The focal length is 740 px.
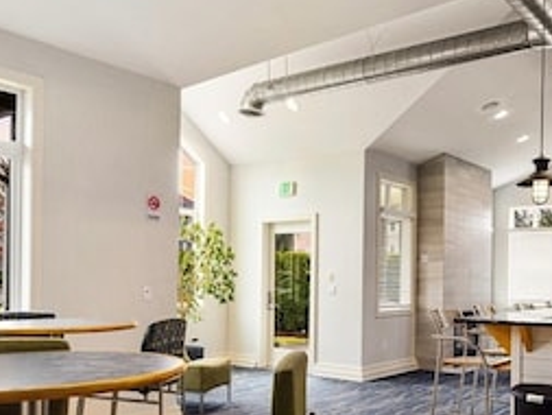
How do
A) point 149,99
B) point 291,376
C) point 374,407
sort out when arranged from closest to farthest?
1. point 291,376
2. point 149,99
3. point 374,407

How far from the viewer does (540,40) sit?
5.75 meters

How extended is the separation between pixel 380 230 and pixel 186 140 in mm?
2817

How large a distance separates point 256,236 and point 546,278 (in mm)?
4923

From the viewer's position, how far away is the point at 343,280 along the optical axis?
924 centimetres

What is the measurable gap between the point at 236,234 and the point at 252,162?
1034 millimetres

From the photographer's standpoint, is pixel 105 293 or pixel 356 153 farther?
pixel 356 153

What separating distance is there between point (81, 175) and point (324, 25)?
6.90ft

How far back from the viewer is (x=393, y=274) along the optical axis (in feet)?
32.1

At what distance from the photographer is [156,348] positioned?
17.8 ft

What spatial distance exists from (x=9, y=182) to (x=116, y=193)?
806 mm

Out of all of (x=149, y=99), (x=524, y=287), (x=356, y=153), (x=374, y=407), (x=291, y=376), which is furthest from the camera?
(x=524, y=287)

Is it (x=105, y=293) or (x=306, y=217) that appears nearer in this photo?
(x=105, y=293)

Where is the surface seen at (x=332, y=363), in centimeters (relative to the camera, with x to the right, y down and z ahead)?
(74, 197, 929)

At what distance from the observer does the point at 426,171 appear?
1010cm

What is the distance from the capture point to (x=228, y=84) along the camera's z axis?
8650 millimetres

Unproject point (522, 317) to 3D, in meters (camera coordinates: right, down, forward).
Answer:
(1.66, 0.74, 4.83)

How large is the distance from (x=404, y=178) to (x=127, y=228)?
4.97 meters

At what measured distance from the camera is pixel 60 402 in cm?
323

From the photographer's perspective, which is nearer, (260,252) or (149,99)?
(149,99)

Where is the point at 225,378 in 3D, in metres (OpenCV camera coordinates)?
(-0.46, 1.65, 7.21)

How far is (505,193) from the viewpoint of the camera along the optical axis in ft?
39.8

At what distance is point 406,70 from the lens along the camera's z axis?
6914 millimetres
